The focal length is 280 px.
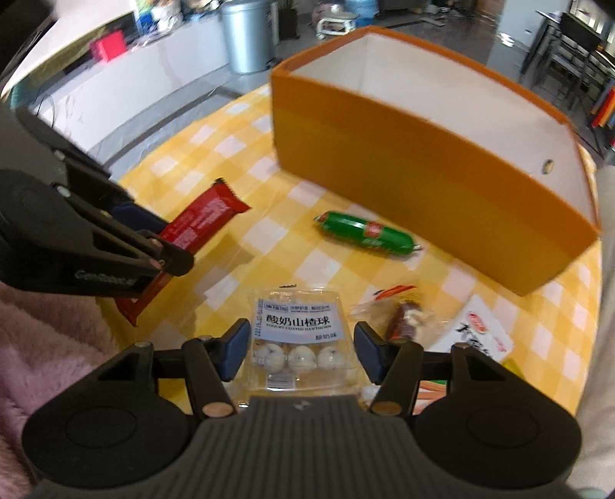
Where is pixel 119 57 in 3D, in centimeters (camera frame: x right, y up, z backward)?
(-83.5, 92.2, -86.2)

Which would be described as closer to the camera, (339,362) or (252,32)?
(339,362)

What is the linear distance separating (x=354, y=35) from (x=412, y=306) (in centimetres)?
31.8

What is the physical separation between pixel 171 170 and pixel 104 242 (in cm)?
24.6

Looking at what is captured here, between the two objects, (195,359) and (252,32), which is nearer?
(195,359)

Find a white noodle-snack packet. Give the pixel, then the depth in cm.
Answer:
(480,334), 20.1 cm

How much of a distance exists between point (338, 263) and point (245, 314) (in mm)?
88

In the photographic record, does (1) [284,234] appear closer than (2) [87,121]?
Yes

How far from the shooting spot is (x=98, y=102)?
2.897 ft

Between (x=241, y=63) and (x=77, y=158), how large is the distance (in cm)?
140.4

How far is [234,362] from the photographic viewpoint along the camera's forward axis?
0.354 feet

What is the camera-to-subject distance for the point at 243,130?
0.329 metres

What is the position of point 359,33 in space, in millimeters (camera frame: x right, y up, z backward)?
(71, 286, -276)

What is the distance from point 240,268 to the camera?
24.3cm

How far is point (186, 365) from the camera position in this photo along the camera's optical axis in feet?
0.252

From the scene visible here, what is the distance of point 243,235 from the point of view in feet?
0.847

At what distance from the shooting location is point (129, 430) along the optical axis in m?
0.043

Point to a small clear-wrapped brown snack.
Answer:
[404,318]

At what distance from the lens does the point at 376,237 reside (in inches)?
9.22
